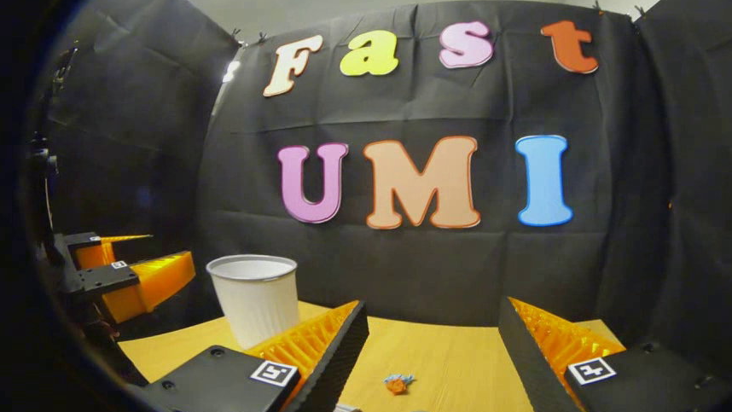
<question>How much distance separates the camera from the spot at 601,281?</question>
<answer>about 535 millimetres</answer>
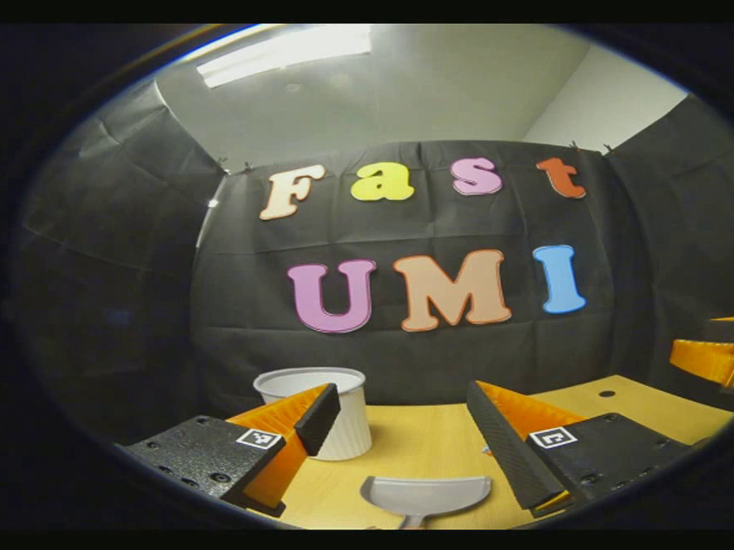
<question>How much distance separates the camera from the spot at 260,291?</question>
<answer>about 910 millimetres</answer>
